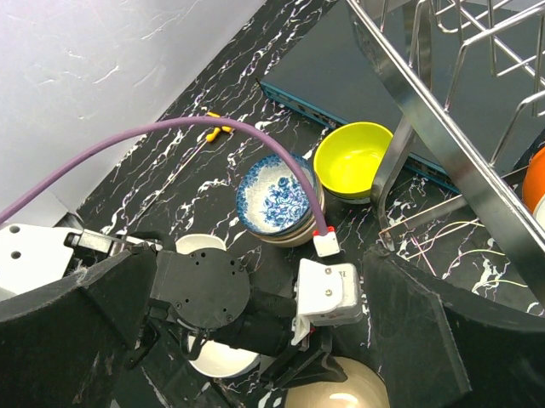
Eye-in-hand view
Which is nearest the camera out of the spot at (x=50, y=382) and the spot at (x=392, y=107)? The spot at (x=50, y=382)
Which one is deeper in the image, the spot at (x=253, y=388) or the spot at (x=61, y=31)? The spot at (x=61, y=31)
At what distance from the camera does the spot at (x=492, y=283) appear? 42.8 centimeters
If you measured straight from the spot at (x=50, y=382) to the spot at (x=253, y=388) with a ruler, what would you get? 44.4 centimeters
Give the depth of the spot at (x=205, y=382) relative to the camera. 50.2 centimeters
